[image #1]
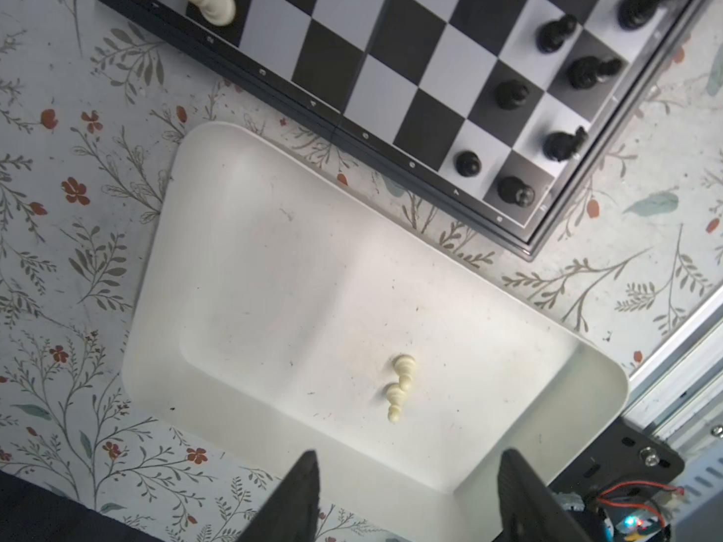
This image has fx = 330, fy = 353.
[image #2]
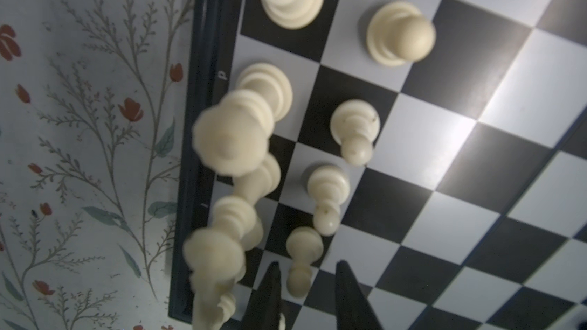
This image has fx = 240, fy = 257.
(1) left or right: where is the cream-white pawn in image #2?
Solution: Right
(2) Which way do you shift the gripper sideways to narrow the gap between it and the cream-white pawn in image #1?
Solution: Left
